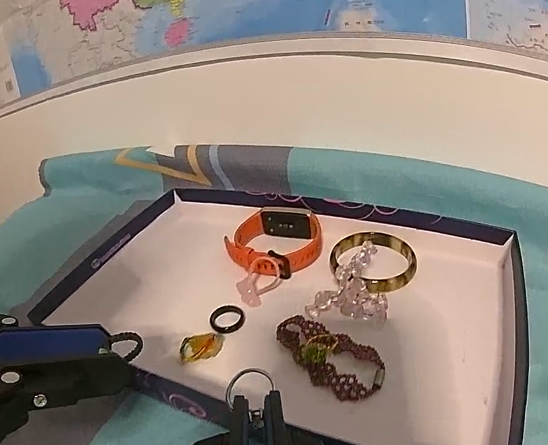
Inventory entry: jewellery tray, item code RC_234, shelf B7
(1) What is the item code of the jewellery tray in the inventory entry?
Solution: RC_234
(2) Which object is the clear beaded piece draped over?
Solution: the greenish-brown bangle
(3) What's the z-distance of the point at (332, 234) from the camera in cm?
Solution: 30.2 centimetres.
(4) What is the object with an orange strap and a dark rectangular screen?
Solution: a smartwatch or fitness band
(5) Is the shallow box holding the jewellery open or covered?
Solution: The box is open, with its contents in plain view.
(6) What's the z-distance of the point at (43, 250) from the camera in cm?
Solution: 37.2 centimetres.
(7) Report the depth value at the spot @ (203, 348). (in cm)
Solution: 21.3 centimetres.
